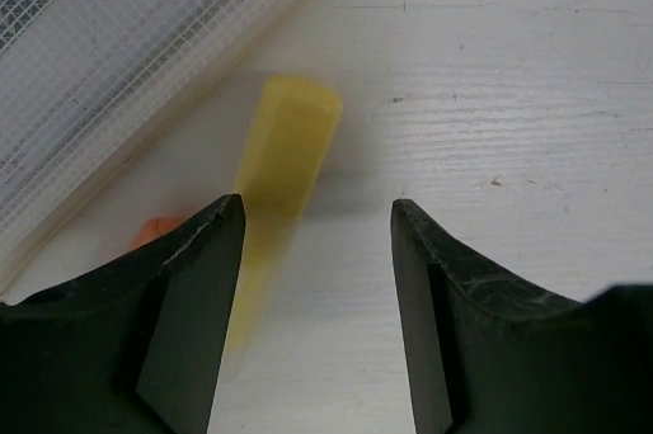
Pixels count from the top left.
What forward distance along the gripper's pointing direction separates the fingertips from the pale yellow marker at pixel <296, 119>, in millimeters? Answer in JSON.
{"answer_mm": 22}
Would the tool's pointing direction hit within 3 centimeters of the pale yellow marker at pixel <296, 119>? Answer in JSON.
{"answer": true}
